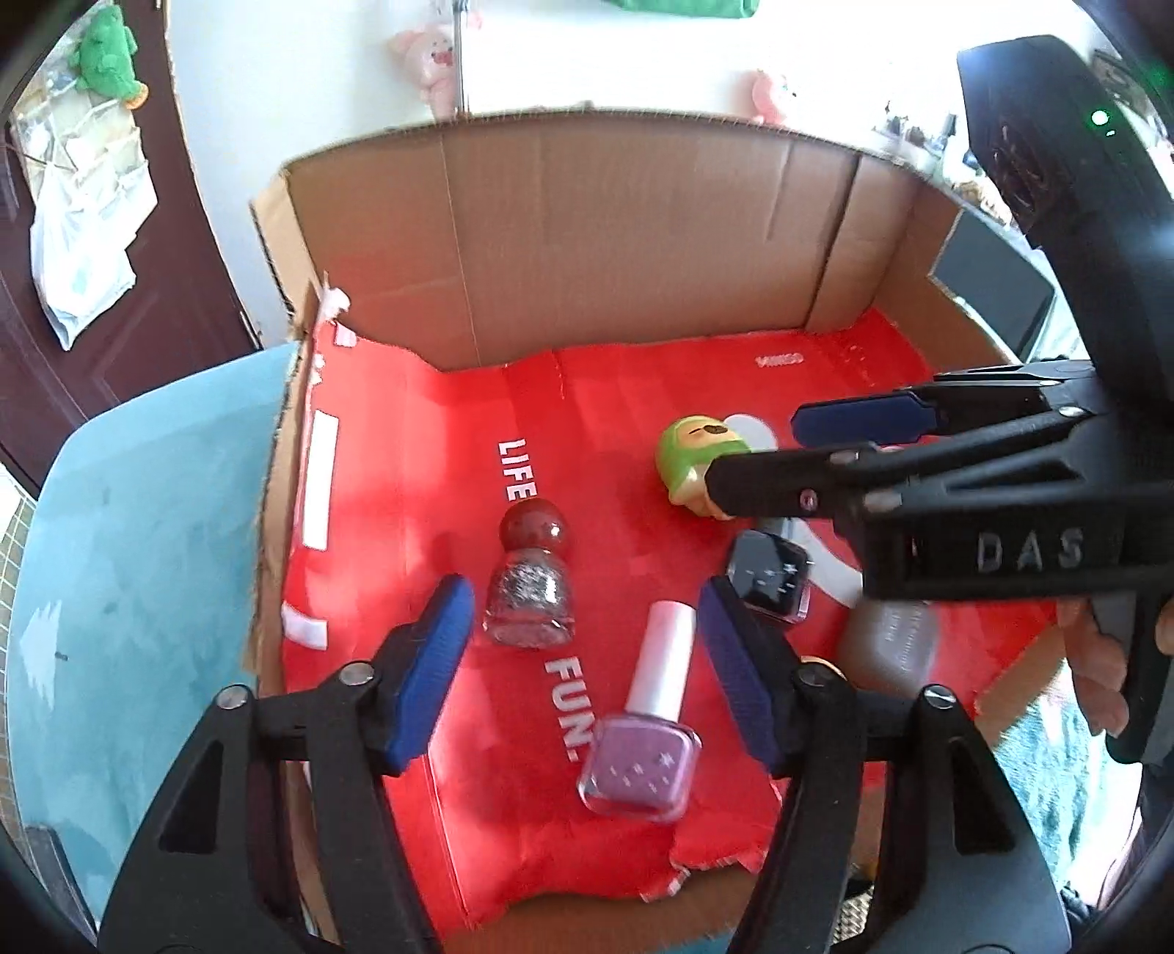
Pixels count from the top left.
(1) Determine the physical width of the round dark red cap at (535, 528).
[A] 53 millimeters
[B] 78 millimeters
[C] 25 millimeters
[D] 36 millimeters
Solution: [C]
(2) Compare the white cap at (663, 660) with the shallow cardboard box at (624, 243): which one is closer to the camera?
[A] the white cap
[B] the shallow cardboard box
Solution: [A]
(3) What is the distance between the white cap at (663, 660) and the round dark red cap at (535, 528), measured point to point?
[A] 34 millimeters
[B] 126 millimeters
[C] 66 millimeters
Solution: [C]
